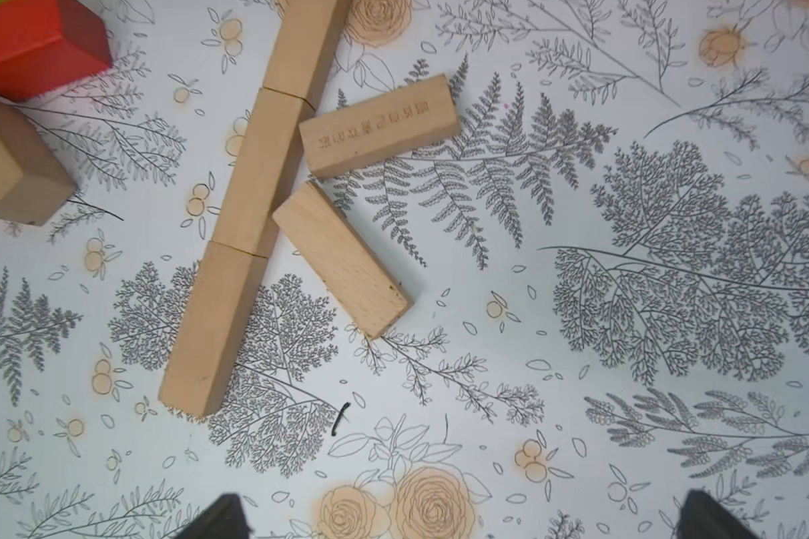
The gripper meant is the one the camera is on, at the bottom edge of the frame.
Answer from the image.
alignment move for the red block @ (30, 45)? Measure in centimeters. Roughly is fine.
Left by 21 cm; up by 8 cm.

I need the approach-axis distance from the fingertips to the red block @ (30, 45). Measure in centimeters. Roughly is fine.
18 cm.

